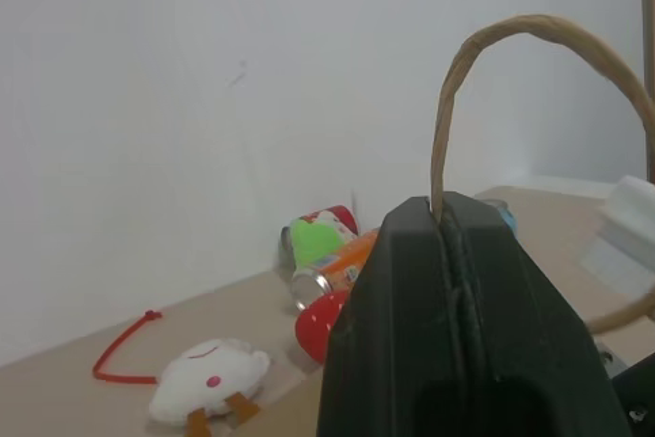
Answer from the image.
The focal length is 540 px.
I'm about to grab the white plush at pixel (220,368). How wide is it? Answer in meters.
0.058 m

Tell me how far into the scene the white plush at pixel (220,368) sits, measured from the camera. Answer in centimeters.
40.9 cm

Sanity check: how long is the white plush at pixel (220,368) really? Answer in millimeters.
87 mm

